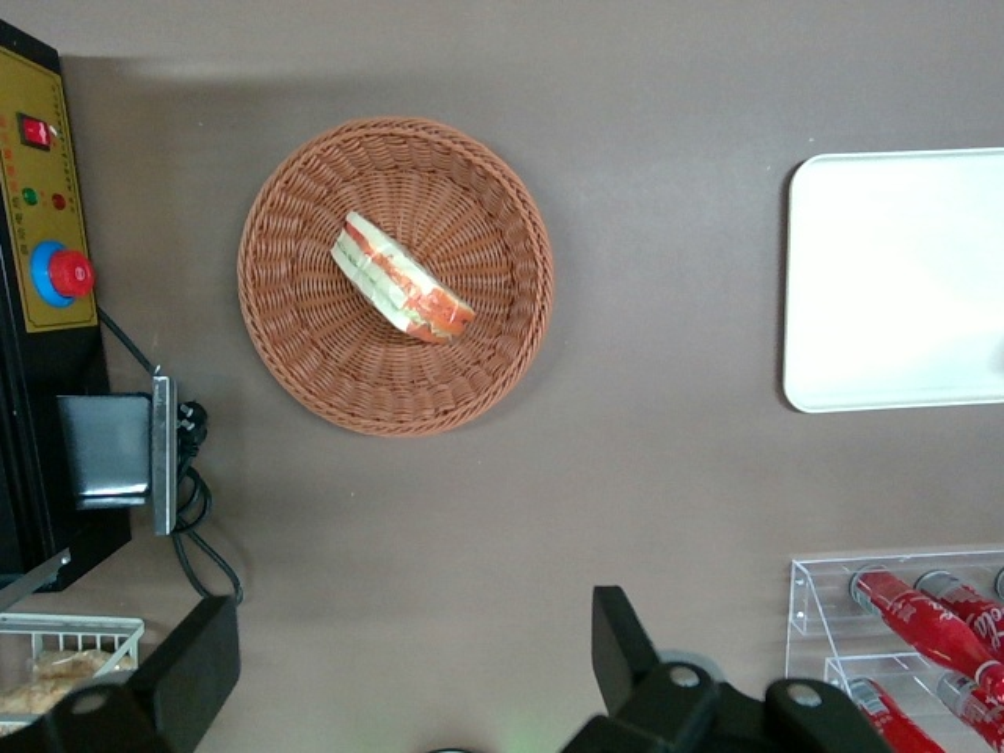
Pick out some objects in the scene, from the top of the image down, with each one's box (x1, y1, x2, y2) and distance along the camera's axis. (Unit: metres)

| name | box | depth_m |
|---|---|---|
| black yellow control box | [0, 22, 130, 585] | 0.530 |
| round wicker basket | [238, 119, 554, 436] | 0.605 |
| white rectangular tray | [783, 149, 1004, 413] | 0.632 |
| clear plastic bin | [786, 549, 1004, 753] | 0.690 |
| red soda bottle | [850, 568, 1004, 701] | 0.588 |
| red soda bottle | [915, 571, 1004, 659] | 0.601 |
| white plastic basket | [0, 613, 144, 728] | 0.657 |
| packaged bread | [33, 648, 135, 679] | 0.652 |
| packaged bread | [0, 678, 80, 715] | 0.627 |

